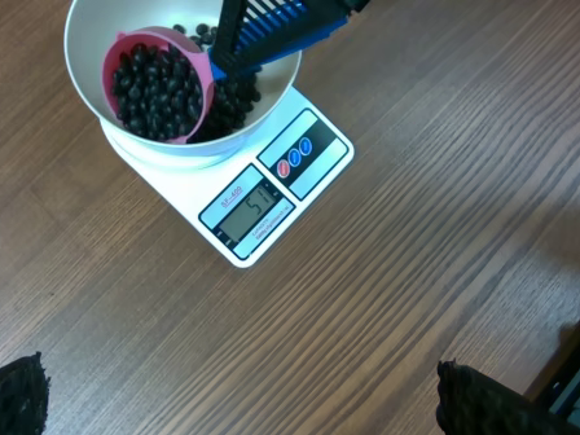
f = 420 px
- lateral and vertical end effector move to the pink scoop: left by 5.6 centimeters / up by 6.8 centimeters
- the scale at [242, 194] forward separation from the fingertips along the gripper's axis: 26.7 centimeters
- remaining end effector advance to the pink scoop: 21.2 centimeters
